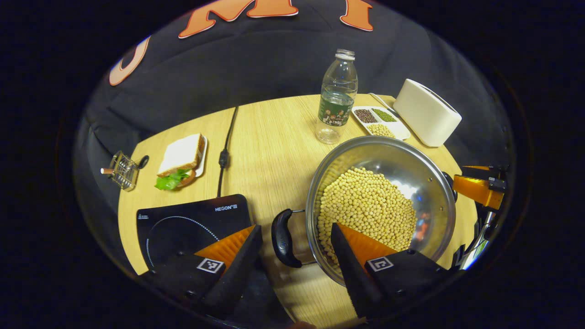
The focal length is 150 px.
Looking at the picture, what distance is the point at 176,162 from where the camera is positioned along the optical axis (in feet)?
1.293

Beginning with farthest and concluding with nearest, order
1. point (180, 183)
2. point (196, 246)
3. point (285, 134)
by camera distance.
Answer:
point (285, 134) → point (180, 183) → point (196, 246)

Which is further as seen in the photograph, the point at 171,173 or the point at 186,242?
the point at 171,173

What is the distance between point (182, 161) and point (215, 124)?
11.99 inches

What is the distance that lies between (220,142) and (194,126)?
277 millimetres

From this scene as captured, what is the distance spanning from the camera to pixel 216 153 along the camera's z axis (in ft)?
1.631

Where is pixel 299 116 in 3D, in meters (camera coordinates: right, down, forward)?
(0.033, -0.254, 0.618)

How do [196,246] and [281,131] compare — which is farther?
[281,131]

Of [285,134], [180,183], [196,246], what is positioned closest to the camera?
[196,246]

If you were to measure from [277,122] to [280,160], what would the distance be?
22.9 centimetres

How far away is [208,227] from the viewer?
27.3 cm

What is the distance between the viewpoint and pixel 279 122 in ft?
1.953

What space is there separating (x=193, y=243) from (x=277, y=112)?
26.23 inches

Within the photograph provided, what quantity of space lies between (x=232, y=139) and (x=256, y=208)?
0.338 metres

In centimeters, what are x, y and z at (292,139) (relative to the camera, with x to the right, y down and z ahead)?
(0.1, -11.3, 53.1)

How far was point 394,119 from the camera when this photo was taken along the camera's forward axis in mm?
586

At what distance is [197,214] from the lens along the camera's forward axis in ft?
0.958

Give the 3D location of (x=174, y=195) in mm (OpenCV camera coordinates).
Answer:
(-428, 124, 388)

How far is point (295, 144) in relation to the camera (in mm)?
515

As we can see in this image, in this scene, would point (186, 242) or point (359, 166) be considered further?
point (359, 166)

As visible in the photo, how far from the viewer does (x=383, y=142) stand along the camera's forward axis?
0.347 meters

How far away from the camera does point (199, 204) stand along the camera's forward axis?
309mm

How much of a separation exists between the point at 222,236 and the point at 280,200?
18.9 centimetres
